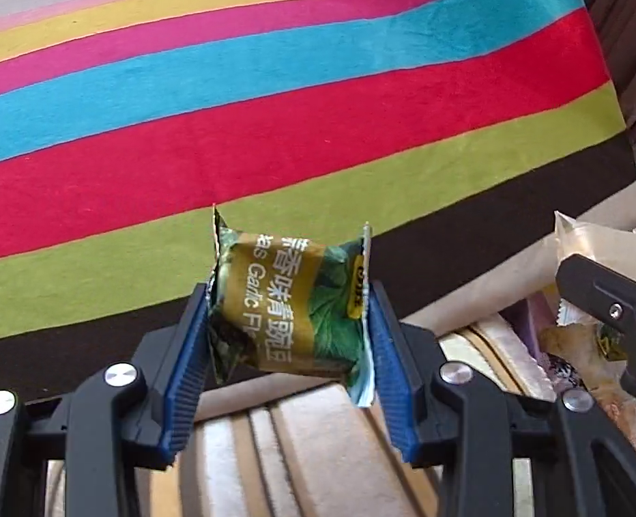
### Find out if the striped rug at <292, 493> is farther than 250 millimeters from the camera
no

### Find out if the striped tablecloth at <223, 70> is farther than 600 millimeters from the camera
no

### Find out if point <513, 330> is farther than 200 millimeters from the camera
yes

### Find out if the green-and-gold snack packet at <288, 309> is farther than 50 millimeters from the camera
yes

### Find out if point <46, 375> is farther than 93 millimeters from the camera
yes

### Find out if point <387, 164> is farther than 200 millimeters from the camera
yes

